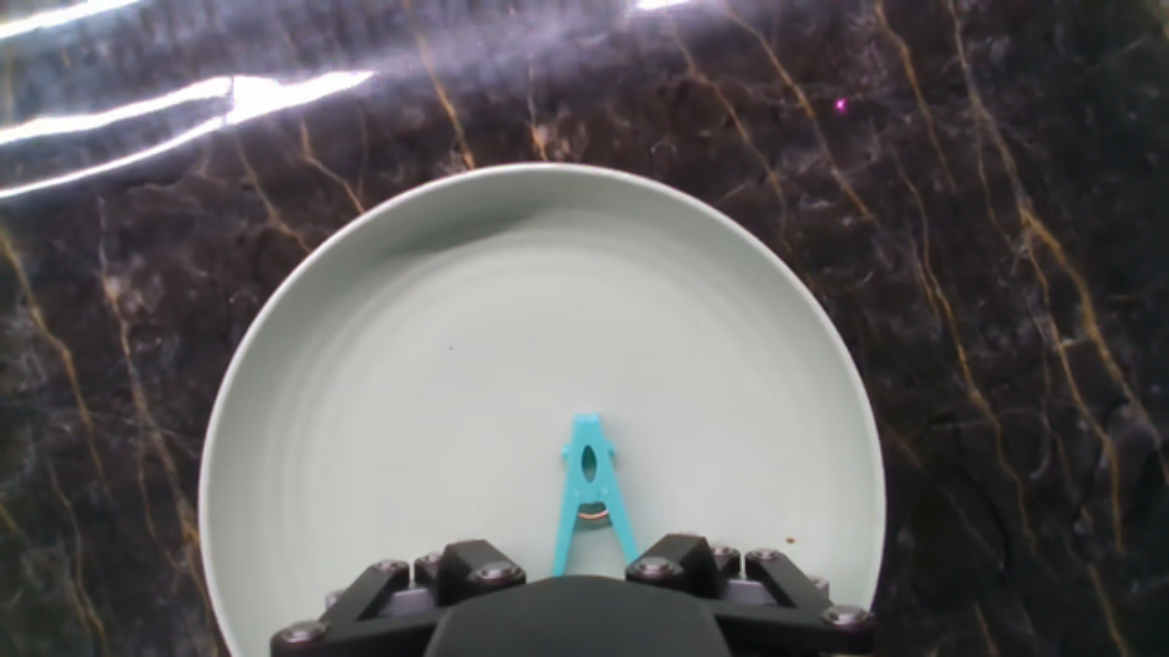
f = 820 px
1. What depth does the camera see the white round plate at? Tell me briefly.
26.4 cm or so.
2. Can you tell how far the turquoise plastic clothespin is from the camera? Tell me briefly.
About 25.7 cm from the camera.
